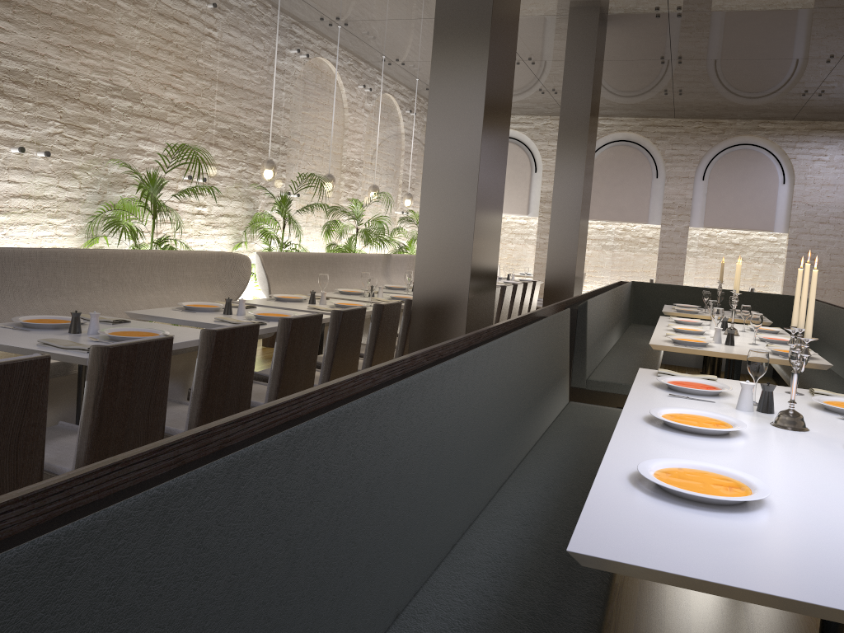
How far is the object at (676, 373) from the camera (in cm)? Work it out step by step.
Edge pixels: (657, 371), (717, 376)
Physical size ~ 30.0 cm
Size in pixels = sqrt((717 - 657)**2 + (376 - 371)**2) = 60 px
Focal length ~ 730 px
Distance from the camera = focal length * physical size / size in pixels = 730 * 30.0 / 60 = 365.0 cm
